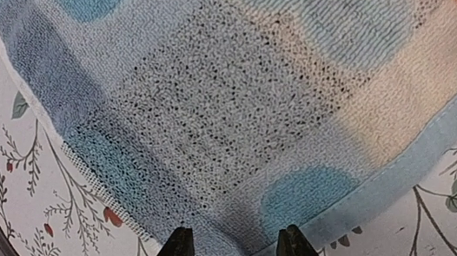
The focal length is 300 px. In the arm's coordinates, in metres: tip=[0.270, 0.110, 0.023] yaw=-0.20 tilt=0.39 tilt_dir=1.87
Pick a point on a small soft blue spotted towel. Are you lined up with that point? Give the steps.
Small soft blue spotted towel: at (250, 56)
Spot straight below the gripper: (242, 216)
Error right in the image ≈ 0.004 m
Error up in the image ≈ 0.062 m
Image right, in the arm's axes = (cos(yaw), sin(yaw)) = (cos(-0.20), sin(-0.20)) = (0.980, -0.199)
Image up, in the arm's axes = (-sin(yaw), cos(yaw)) = (0.199, 0.980)
Move = error right × image right + error up × image up = 0.004 × (0.980, -0.199) + 0.062 × (0.199, 0.980) = (0.016, 0.060) m
Target = tip + move = (0.270, 0.110) + (0.016, 0.060) = (0.286, 0.170) m
Length of the move = √(0.016² + 0.060²) = 0.062 m
Lined up (within 0.02 m)? 0.062 ≥ 0.02, so no
